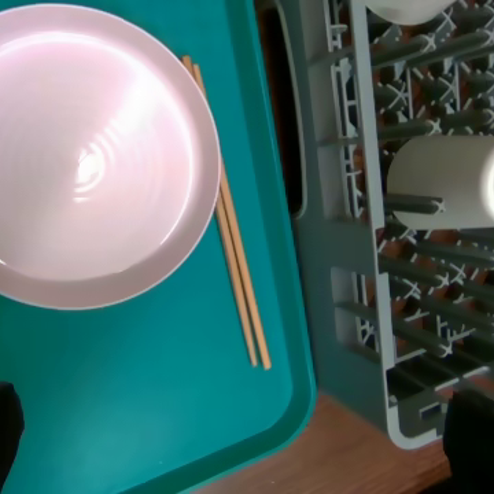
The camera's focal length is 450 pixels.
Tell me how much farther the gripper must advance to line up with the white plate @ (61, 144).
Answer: Approximately 21.6 cm.
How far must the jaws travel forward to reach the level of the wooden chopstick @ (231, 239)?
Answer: Approximately 23.7 cm.
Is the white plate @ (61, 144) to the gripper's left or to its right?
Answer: Left.
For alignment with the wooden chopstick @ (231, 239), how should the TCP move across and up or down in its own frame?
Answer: 0.3 cm left, then 7.0 cm down.
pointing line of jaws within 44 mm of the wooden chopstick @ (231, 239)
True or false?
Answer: False.
